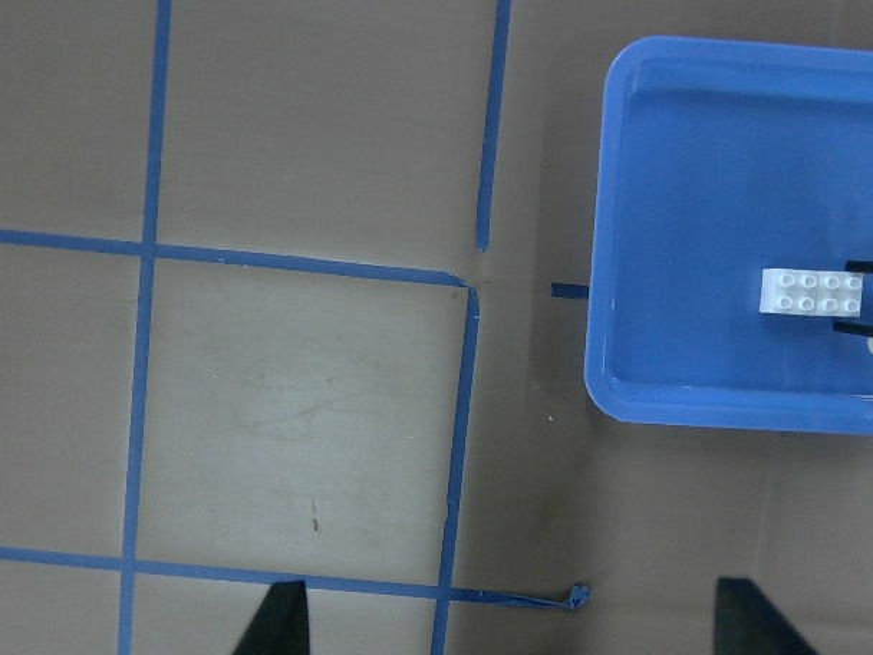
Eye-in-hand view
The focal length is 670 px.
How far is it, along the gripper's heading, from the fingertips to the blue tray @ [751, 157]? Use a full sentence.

The blue tray lies ahead of the gripper tips, along the gripper axis, by 350 mm.

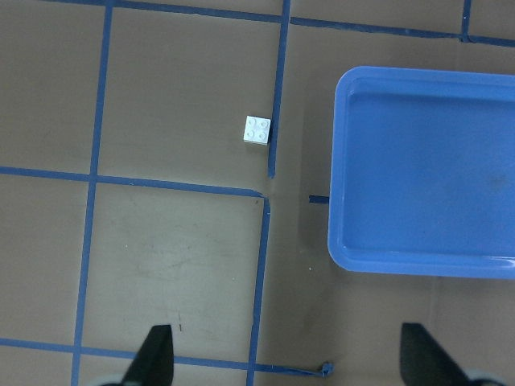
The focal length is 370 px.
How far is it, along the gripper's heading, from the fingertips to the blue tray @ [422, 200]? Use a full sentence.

The blue tray lies ahead of the gripper tips, along the gripper axis, by 356 mm.

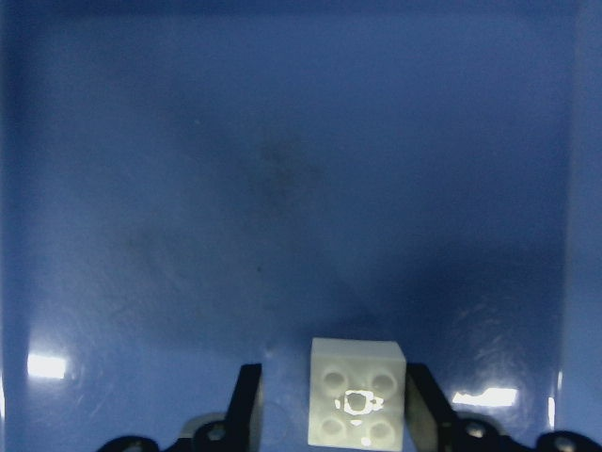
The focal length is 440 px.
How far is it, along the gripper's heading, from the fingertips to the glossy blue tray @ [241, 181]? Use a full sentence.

The glossy blue tray lies ahead of the gripper tips, along the gripper axis, by 18 mm.

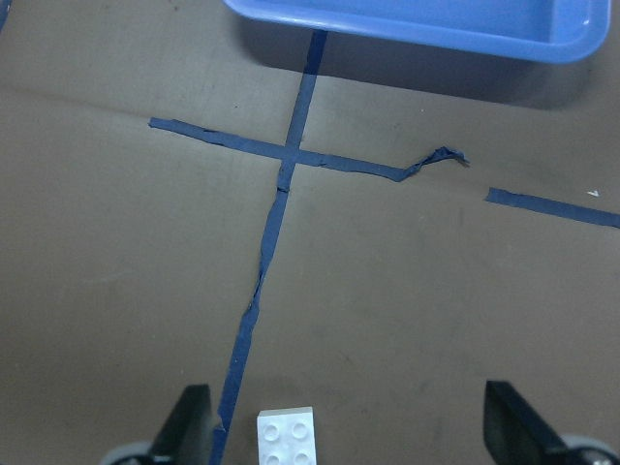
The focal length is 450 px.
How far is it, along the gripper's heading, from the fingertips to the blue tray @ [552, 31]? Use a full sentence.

The blue tray @ [552, 31] lies ahead of the gripper tips, along the gripper axis, by 183 mm.

